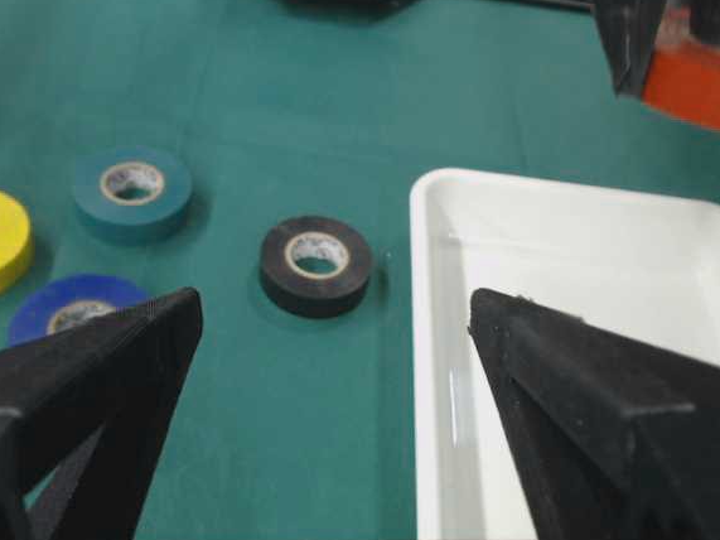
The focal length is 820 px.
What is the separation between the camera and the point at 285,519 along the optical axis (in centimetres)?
37.7

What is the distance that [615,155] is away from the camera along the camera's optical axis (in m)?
0.614

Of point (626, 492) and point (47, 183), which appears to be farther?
point (47, 183)

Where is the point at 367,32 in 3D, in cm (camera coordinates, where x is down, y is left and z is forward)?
(-19.7, -0.6, 67.9)

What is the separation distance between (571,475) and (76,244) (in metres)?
0.404

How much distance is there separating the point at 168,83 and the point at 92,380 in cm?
51.8

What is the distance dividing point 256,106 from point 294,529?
1.053 ft

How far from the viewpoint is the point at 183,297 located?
0.468 ft

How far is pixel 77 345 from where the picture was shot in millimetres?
113

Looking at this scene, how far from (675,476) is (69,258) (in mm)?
434

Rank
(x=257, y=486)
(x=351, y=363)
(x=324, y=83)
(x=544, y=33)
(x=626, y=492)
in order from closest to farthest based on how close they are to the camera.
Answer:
(x=626, y=492) < (x=257, y=486) < (x=351, y=363) < (x=324, y=83) < (x=544, y=33)

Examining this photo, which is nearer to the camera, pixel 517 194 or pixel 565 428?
pixel 565 428

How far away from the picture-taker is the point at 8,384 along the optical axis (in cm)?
9.8

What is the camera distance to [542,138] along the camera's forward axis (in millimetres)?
615

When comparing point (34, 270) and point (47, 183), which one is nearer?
point (34, 270)

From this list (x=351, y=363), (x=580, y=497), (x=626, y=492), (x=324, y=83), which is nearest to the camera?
(x=626, y=492)

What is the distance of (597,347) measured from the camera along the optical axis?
0.365 feet

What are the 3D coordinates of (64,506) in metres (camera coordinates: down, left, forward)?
(0.034, 0.043, 0.118)

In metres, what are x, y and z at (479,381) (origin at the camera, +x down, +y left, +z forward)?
(0.061, -0.065, 0.447)

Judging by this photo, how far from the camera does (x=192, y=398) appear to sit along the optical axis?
414mm

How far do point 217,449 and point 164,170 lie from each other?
18.9cm

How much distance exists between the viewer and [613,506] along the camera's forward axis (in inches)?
4.46

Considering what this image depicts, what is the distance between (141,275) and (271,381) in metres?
0.102
